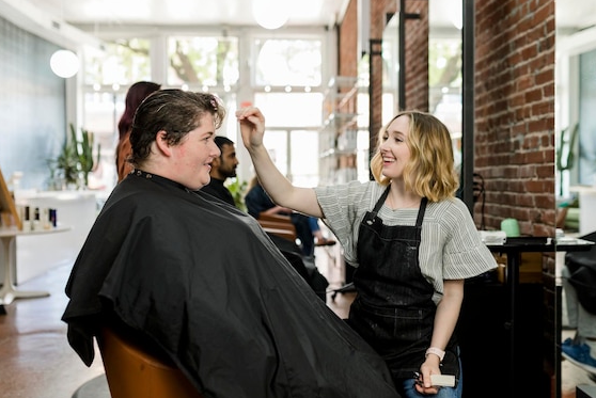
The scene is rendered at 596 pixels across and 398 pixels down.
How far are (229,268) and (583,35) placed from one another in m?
1.54

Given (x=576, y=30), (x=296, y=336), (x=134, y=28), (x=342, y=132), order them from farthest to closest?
(x=134, y=28) → (x=342, y=132) → (x=576, y=30) → (x=296, y=336)

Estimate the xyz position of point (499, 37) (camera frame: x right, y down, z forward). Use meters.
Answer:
(1.03, -0.82, 3.66)

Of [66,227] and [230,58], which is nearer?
[66,227]

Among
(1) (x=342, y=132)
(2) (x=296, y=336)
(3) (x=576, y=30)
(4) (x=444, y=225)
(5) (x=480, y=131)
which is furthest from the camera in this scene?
(1) (x=342, y=132)

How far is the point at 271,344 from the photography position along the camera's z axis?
1.52 metres

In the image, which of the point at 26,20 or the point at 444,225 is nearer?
the point at 444,225

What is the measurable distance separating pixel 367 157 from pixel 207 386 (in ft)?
17.1

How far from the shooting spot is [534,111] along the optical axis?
3113 mm

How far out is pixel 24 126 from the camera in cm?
1053

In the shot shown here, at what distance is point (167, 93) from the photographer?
1606mm

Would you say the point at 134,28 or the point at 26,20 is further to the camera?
the point at 134,28

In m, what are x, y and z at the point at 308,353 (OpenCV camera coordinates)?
(0.02, 0.33, 1.56)

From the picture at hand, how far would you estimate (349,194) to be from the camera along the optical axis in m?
2.03

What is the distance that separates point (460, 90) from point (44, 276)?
5550 mm

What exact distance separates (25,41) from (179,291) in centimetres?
1020

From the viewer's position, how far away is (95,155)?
1287cm

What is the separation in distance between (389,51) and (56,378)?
3.59m

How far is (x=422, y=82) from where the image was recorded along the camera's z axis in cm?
522

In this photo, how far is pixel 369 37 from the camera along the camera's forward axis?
8.24 metres

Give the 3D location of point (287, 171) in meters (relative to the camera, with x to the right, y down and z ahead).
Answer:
(-0.18, -0.49, 12.75)

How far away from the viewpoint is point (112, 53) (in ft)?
41.9

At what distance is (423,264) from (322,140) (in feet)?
31.4
